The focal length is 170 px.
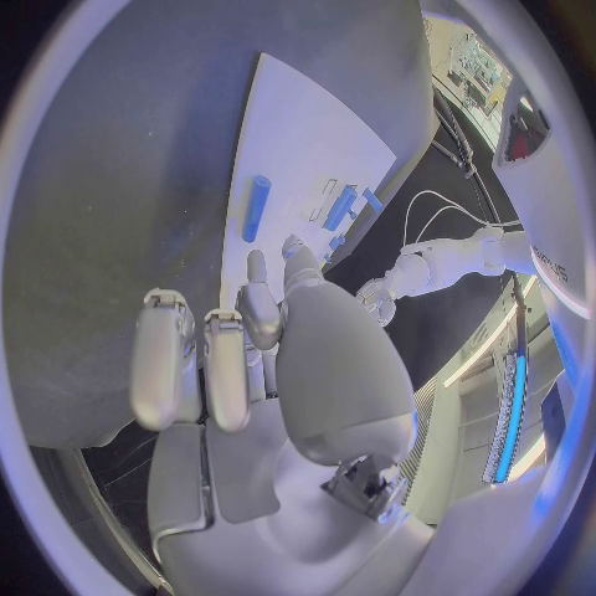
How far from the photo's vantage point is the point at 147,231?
84 mm

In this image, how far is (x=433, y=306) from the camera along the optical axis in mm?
820

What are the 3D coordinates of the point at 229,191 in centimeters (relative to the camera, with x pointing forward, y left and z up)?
(11.8, 5.0, 6.7)

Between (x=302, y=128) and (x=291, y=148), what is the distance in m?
0.017

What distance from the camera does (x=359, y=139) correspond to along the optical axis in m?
0.169

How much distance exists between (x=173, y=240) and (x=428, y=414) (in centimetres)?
232.0

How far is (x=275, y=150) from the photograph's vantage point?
0.112m

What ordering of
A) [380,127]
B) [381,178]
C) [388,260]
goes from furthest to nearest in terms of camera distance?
1. [388,260]
2. [381,178]
3. [380,127]

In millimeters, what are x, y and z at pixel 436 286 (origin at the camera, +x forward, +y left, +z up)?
(351, -384, 23)

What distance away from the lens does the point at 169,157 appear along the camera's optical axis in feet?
0.215

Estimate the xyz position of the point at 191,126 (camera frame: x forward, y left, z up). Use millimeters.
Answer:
(63, 54, 74)

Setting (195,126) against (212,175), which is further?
(212,175)

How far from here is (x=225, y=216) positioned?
134mm

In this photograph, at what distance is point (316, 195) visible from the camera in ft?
0.627

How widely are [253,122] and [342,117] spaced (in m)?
0.098

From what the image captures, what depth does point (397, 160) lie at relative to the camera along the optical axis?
12.52 inches

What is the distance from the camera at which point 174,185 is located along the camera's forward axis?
8.0cm

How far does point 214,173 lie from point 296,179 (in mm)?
86

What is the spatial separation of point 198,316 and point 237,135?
0.613 ft

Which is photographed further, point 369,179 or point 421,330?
point 421,330

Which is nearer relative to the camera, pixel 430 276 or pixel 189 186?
pixel 189 186

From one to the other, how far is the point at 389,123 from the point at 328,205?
15.3 centimetres

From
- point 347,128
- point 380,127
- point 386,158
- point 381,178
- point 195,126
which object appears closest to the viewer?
point 195,126
